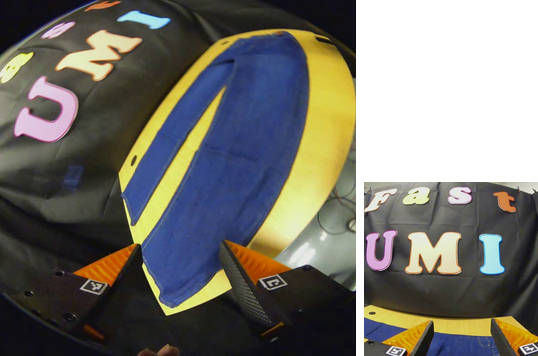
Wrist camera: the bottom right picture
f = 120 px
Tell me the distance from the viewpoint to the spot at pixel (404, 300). 27.1 inches
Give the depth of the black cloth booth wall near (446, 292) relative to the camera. 26.7 inches
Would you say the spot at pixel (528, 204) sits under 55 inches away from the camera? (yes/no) yes
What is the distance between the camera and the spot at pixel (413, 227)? 26.0 inches
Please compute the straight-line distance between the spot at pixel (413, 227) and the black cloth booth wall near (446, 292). 19.9 inches
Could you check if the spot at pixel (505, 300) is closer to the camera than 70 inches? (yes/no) yes
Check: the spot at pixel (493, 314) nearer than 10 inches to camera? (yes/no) no
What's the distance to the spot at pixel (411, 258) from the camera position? 25.9 inches
